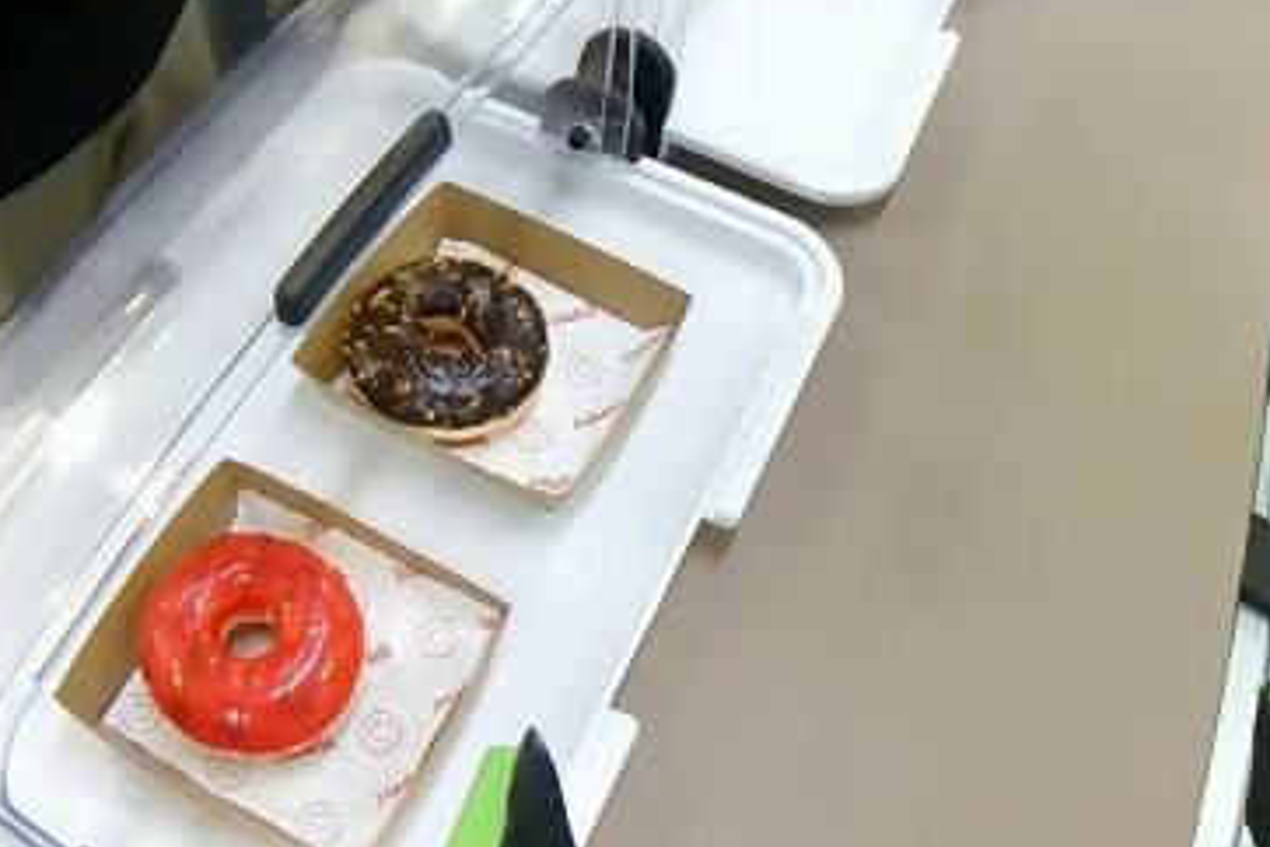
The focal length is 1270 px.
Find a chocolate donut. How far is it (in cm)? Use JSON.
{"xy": [442, 348], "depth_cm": 55.7}
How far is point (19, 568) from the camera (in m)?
0.32
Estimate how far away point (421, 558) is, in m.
0.50
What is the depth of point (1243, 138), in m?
0.82
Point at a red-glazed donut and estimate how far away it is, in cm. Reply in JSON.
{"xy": [274, 701], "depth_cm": 44.1}
